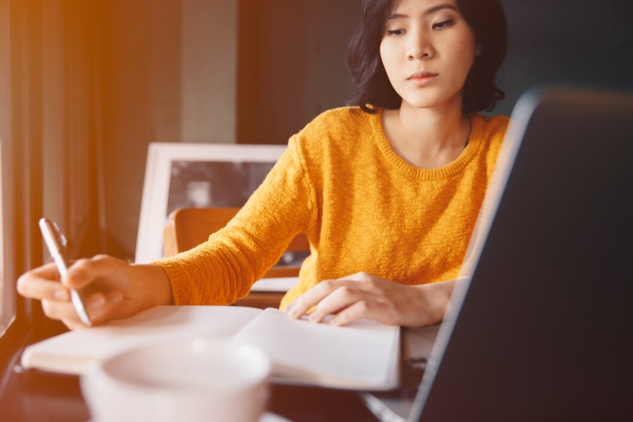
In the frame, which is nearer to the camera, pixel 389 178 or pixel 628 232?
pixel 628 232

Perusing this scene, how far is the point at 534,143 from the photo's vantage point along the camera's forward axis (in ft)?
1.05

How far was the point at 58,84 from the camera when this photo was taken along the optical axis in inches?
85.4

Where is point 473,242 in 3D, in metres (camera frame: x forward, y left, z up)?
(0.71, -0.20, -0.04)

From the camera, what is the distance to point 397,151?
1.19m

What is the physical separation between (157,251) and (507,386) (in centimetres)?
217

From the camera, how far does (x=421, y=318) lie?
71cm

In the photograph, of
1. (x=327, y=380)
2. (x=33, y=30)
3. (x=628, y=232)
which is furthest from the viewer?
(x=33, y=30)

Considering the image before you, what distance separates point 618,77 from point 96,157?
249 cm

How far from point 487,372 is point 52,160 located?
200 centimetres

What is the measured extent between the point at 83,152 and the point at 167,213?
0.54 metres

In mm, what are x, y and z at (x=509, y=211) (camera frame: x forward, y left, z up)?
(335, -114, 0)

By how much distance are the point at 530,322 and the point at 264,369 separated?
0.18m

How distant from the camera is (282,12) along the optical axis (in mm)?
2814

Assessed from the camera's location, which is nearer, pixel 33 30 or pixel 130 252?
pixel 33 30

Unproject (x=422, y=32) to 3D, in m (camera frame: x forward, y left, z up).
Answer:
(1.06, -0.20, 0.33)

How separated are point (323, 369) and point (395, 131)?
83 centimetres

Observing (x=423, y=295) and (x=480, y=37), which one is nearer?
(x=423, y=295)

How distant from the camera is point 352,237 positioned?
1.16m

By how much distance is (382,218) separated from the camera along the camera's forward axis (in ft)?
3.75

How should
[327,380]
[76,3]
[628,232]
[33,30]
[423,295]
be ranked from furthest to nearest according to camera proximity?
[76,3] → [33,30] → [423,295] → [327,380] → [628,232]

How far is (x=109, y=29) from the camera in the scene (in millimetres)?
2791

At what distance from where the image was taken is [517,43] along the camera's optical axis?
8.62ft
